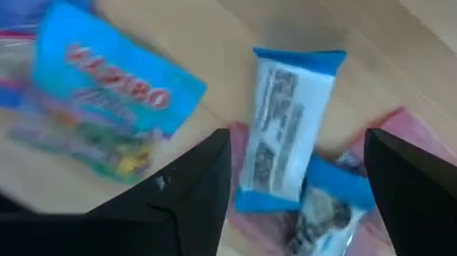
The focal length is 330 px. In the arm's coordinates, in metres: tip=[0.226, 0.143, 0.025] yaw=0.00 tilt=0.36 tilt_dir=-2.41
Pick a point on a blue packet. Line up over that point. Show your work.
Blue packet: at (295, 74)
Spot straight below the gripper: (318, 109)
Offset right in the image ≈ -0.010 m
Offset up in the image ≈ 0.012 m
Image right, in the arm's axes = (cos(yaw), sin(yaw)) = (cos(0.00), sin(0.00)) = (1.000, 0.000)
Image up, in the arm's axes = (-sin(yaw), cos(yaw)) = (0.000, 1.000)
Move = offset right × image right + offset up × image up = -0.010 × (1.000, 0.000) + 0.012 × (0.000, 1.000) = (-0.010, 0.012) m
New position = tip + move = (0.226, 0.143) + (-0.010, 0.012) = (0.216, 0.155) m
Length of the move = √((-0.010)² + 0.012²) = 0.016 m
Lined up before the move (within 0.02 m)? 0.016 < 0.02, so yes
